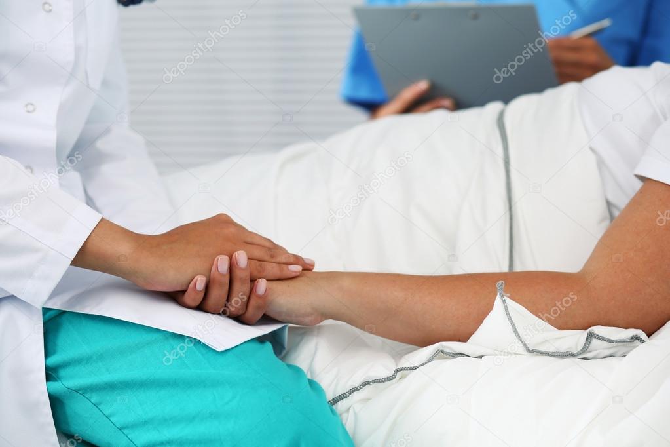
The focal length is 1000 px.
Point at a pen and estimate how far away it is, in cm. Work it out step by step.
Position in the image: (591, 29)
Opposite edges: (570, 37), (611, 21)
Size in pixels = sqrt((611 - 570)^2 + (37 - 21)^2) = 44 px
Actual size: about 7.5 cm
Distance from the camera = focal length * actual size / size in pixels = 1000 * 7.5 / 44 = 170.5 cm
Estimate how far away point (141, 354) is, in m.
1.12
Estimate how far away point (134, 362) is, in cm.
111.3
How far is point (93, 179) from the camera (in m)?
1.32
